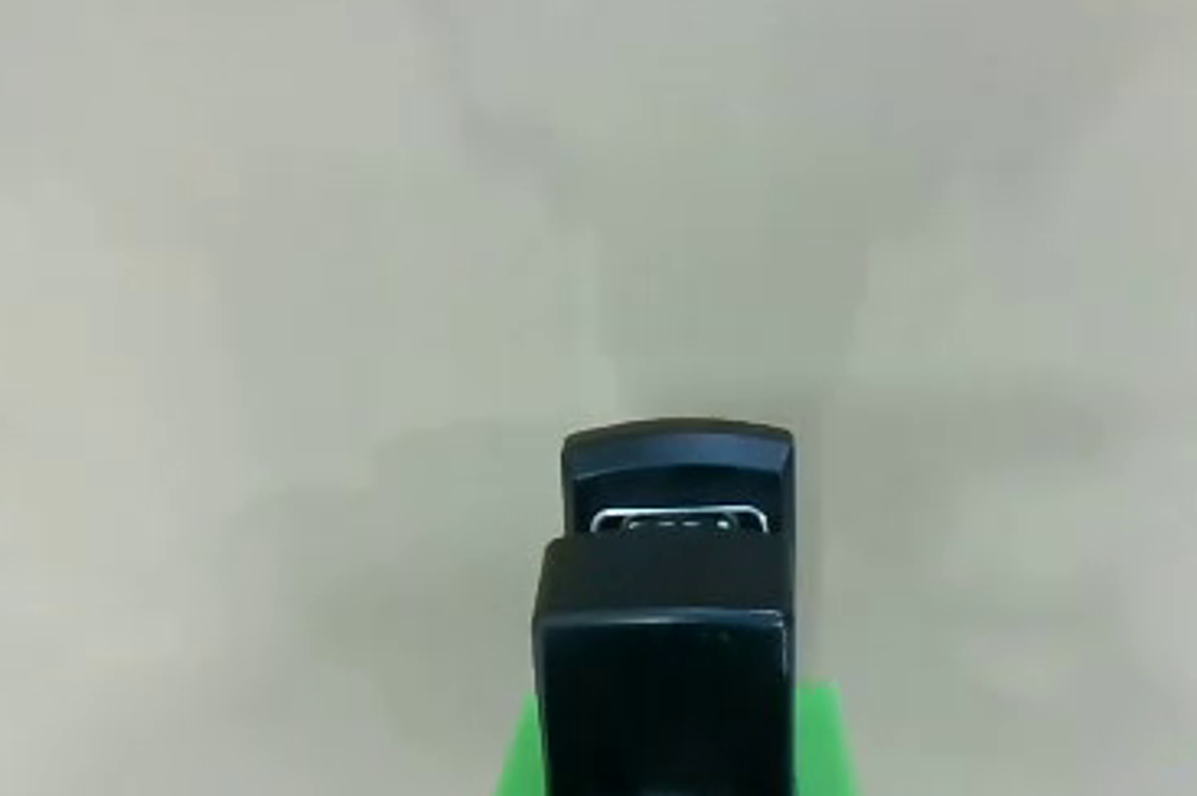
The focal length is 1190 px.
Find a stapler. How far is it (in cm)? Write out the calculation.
Position in the image: (666, 670)
Opposite edges: (546, 789), (797, 783)
Span in the image = sqrt((797 - 546)^2 + (789 - 783)^2) = 251 px
Actual span: about 2.7 cm
Depth = focal length * actual span / span in the image = 1190 * 2.7 / 251 = 12.8 cm
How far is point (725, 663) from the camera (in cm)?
12.0
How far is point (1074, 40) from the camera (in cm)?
18.6
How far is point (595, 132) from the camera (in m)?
0.198
